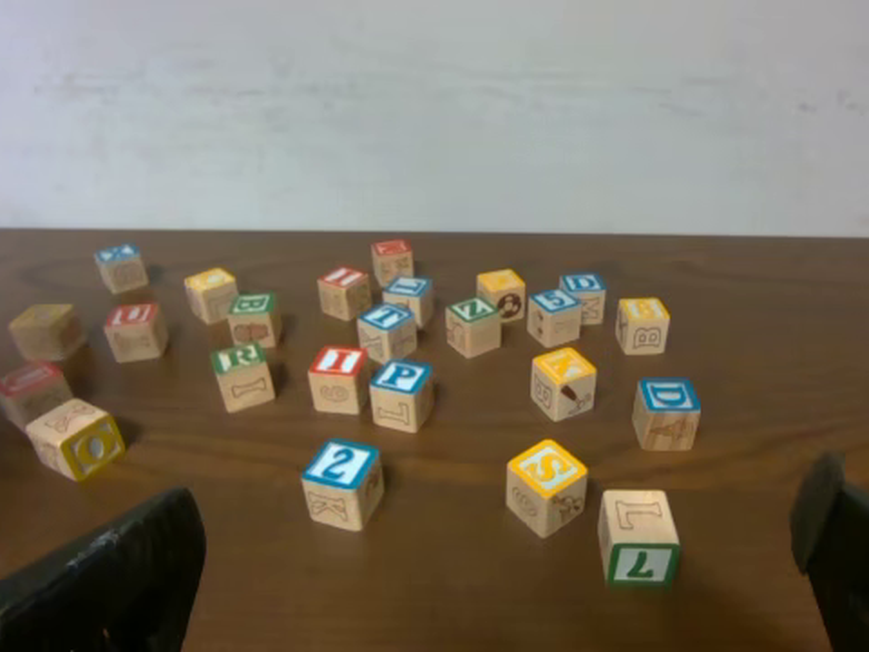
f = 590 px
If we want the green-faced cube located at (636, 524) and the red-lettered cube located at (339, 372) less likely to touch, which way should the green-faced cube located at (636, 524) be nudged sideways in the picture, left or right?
Right
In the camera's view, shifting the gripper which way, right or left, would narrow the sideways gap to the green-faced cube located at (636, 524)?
Right
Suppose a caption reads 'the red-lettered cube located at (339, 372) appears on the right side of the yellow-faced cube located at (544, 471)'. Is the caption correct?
No
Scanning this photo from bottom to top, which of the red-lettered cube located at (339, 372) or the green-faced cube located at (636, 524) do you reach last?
The red-lettered cube
